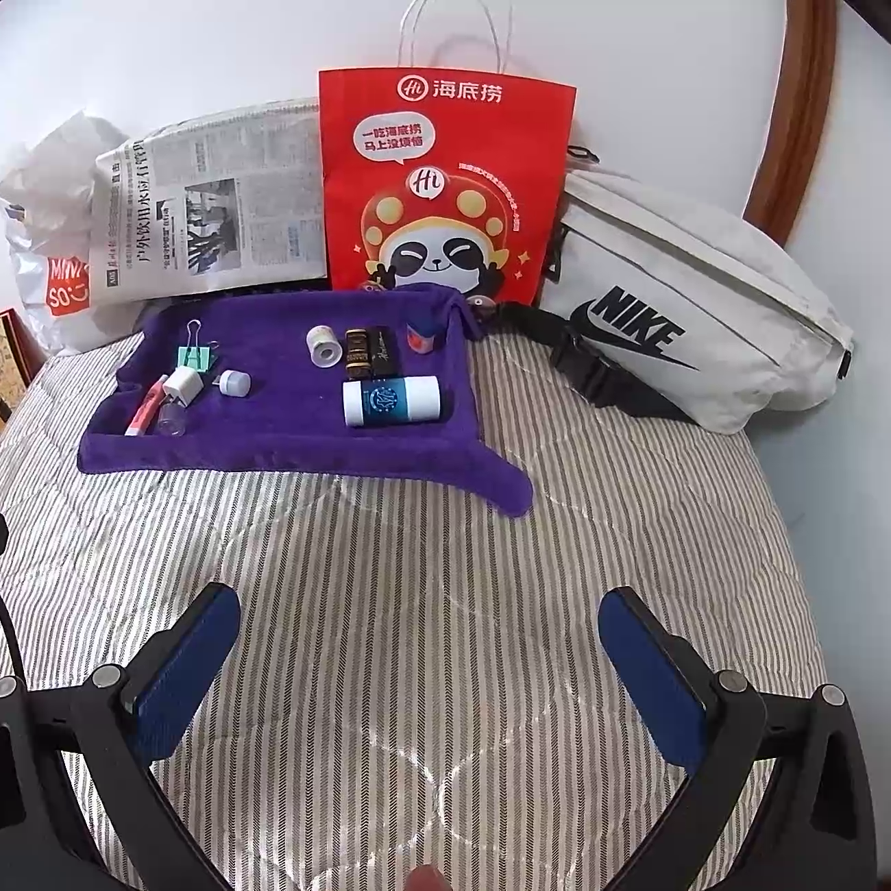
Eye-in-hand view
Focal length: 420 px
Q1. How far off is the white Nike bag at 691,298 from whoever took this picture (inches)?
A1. 11.7 inches

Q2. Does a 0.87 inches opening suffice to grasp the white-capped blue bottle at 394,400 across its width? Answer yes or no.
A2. no

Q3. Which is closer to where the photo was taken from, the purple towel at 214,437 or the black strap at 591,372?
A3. the purple towel

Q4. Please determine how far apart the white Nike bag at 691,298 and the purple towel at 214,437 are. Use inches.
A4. 16.3 inches

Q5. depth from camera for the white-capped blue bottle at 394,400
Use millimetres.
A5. 317 millimetres

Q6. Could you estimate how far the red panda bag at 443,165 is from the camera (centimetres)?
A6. 31.8 centimetres

